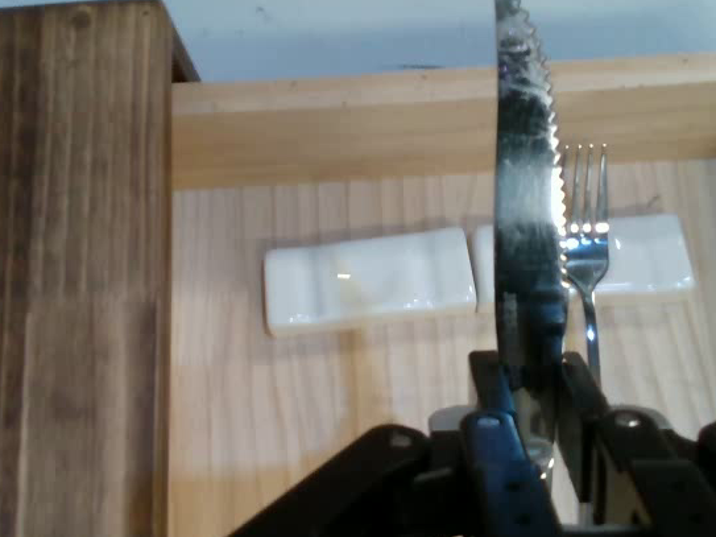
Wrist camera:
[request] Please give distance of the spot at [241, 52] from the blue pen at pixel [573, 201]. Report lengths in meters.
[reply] blue pen not found
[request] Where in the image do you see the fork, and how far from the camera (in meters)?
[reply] [584, 255], 0.390 m
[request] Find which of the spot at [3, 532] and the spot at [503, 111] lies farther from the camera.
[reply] the spot at [3, 532]
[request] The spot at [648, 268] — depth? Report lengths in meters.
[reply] approximately 0.393 m
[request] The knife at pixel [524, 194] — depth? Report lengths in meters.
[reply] approximately 0.161 m
